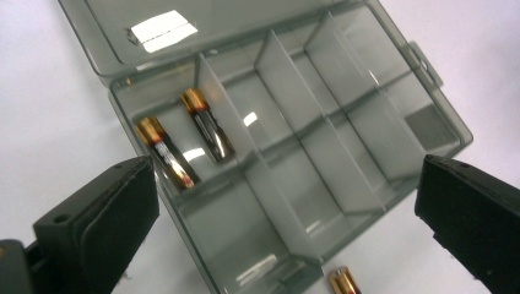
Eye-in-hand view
How far are the smoke-grey compartment box at (335, 113) and the gold cap at (195, 103) from each other?
A: 6 in
B: 3 in
C: 9 in
D: 4 in
Answer: D
Who's farther from the camera here, the smoke-grey compartment box at (335, 113) or the gold cap at (195, 103)?
A: the smoke-grey compartment box
B: the gold cap
Answer: A
Does the gold cap at (195, 103) measure less than 0.9 in from side to side?
A: Yes
B: No
Answer: A
